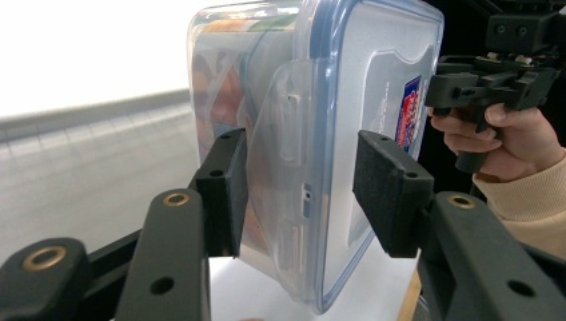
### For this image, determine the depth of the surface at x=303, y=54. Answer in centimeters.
9.5 centimeters

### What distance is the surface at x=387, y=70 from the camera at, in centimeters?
15.6 centimeters

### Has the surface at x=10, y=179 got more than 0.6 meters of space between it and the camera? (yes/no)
no

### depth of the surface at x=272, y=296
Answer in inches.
13.5 inches

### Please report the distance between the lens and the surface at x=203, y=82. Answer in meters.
0.140 meters

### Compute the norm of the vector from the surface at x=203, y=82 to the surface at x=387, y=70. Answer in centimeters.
9.7 centimeters

